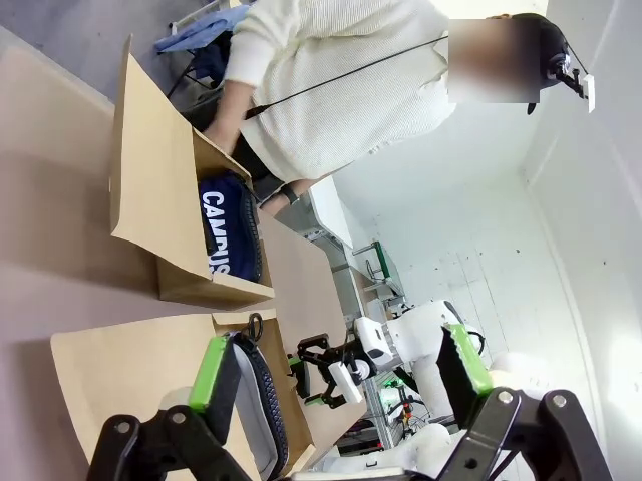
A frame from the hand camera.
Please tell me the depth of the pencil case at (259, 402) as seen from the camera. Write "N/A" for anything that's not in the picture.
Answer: 0.43 meters
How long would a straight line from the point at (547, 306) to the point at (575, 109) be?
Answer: 1.86 meters
